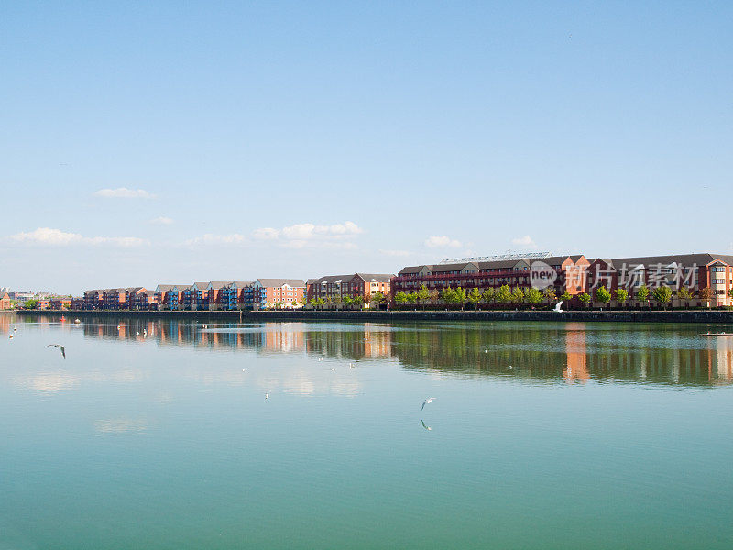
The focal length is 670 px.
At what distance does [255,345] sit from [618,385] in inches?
1758

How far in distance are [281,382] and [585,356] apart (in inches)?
1070

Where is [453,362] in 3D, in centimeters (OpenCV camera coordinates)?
(656, 663, 5056)

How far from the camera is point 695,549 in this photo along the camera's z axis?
14406mm

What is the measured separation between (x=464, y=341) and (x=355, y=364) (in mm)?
26194

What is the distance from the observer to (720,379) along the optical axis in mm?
40469

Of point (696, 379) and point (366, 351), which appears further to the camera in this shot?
point (366, 351)

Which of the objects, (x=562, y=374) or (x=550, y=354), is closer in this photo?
(x=562, y=374)

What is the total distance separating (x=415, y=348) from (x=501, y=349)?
8267 mm

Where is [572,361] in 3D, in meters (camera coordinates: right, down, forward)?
(15.52, 6.53, 50.34)

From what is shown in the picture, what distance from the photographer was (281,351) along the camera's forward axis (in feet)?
209

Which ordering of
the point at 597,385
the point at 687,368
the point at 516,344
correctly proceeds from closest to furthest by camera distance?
1. the point at 597,385
2. the point at 687,368
3. the point at 516,344

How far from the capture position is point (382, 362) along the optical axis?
5141 cm

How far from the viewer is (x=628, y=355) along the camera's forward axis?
55219 millimetres

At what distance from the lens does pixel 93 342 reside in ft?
262

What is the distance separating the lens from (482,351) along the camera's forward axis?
196 feet

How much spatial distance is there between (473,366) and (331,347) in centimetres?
2258

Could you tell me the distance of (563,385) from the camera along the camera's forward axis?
37656 millimetres

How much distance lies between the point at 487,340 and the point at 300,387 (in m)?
40.6

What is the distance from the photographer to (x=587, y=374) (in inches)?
1671

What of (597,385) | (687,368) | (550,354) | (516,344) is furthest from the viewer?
(516,344)

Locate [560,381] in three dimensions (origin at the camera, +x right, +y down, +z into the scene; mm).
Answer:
(11379, 6268, 39188)

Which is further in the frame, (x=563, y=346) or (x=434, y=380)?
(x=563, y=346)
